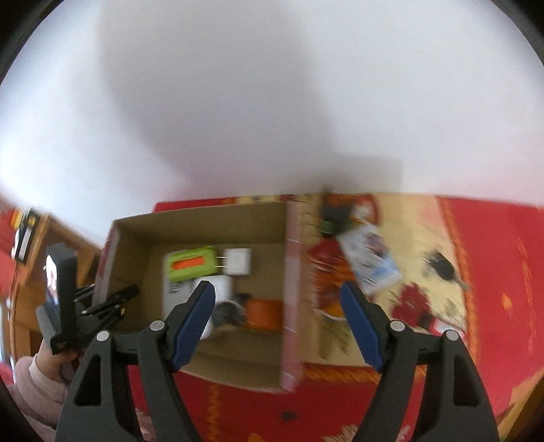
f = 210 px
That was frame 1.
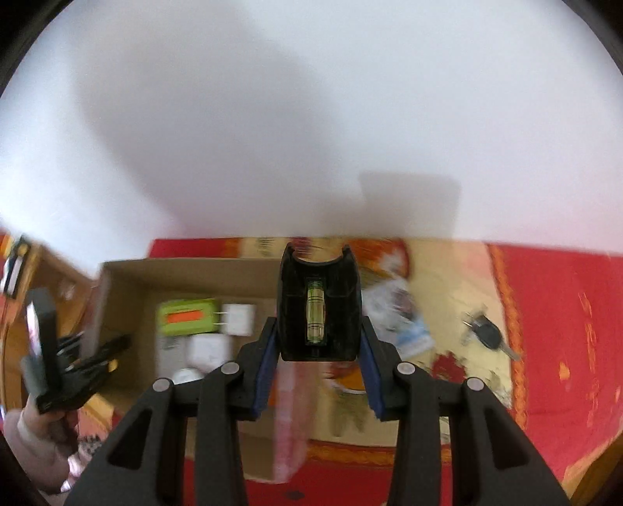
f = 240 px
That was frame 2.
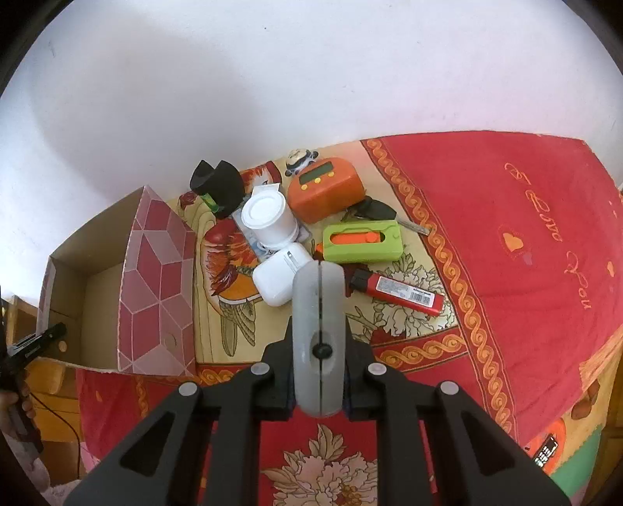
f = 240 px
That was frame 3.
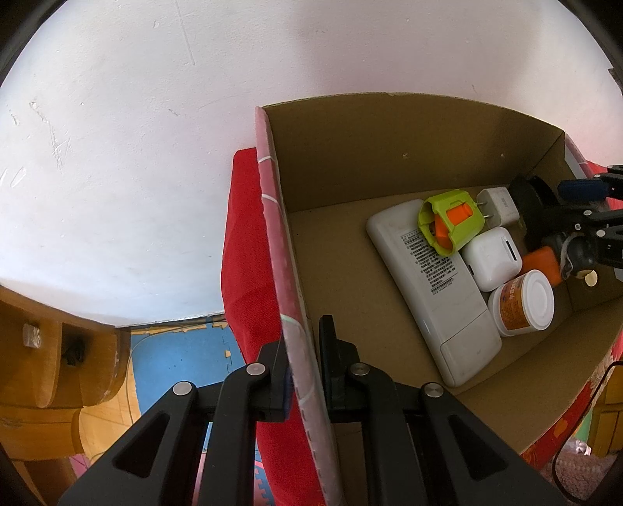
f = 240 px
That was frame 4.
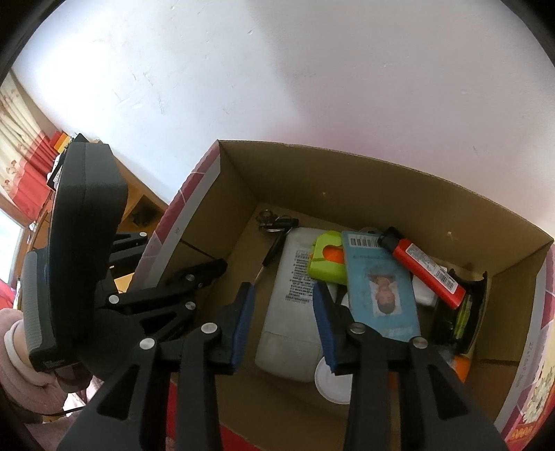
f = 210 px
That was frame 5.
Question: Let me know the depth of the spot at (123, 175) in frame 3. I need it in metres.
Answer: 0.240

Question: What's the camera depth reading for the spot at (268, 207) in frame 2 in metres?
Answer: 0.239

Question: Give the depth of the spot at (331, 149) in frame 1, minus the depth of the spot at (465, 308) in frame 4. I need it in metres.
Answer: 0.093

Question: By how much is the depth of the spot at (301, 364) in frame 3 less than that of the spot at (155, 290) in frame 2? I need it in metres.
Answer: 0.182

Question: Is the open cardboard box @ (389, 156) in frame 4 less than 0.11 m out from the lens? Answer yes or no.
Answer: No.

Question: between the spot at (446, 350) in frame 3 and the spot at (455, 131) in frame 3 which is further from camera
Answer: spot at (455, 131) in frame 3

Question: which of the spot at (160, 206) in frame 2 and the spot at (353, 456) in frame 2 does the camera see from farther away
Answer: spot at (160, 206) in frame 2

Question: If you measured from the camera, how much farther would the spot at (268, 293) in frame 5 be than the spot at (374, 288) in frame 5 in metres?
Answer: 0.048

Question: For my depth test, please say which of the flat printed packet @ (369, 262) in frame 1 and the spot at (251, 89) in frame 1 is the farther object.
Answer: flat printed packet @ (369, 262) in frame 1

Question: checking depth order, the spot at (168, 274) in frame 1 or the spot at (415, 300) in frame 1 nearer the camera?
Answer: spot at (415, 300) in frame 1

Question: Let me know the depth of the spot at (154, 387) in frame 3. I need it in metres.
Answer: 0.202

